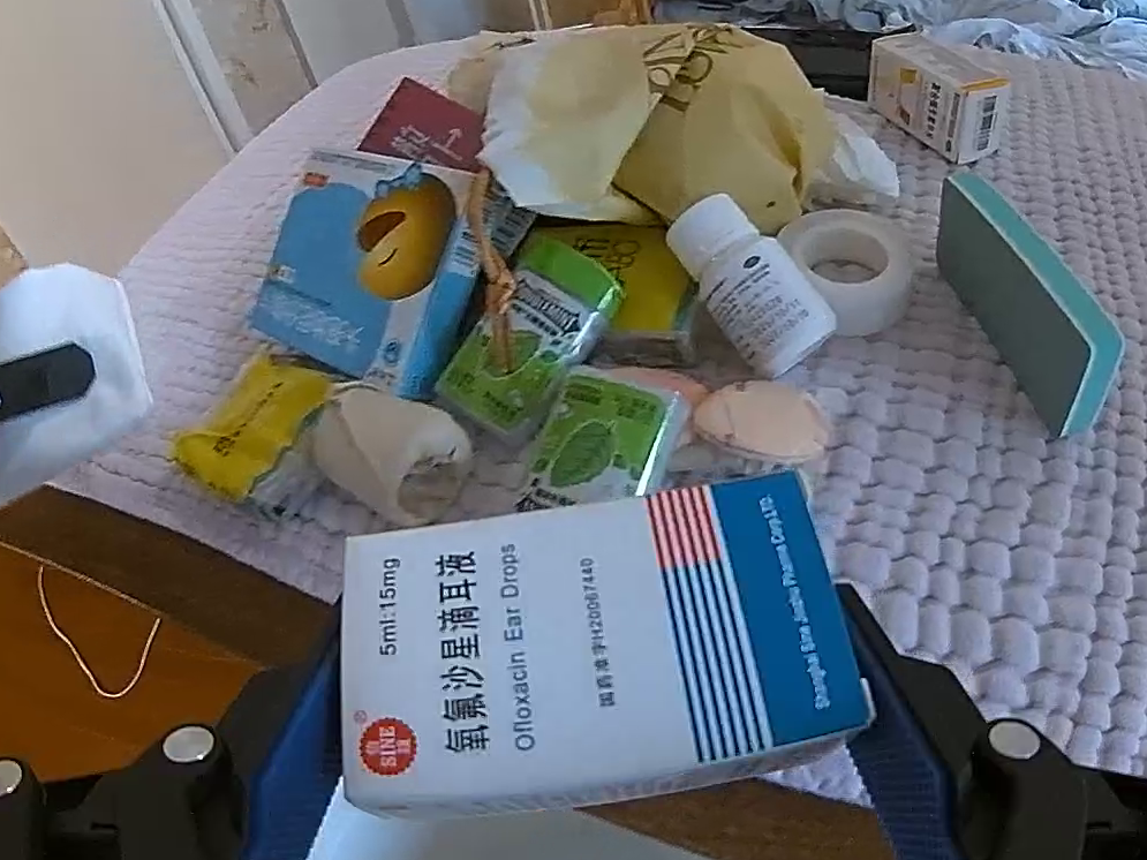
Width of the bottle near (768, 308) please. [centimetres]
My estimate is 3.2 centimetres.
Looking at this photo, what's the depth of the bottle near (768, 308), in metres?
I'd say 0.216 metres.
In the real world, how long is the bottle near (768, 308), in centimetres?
6.1 centimetres end to end.
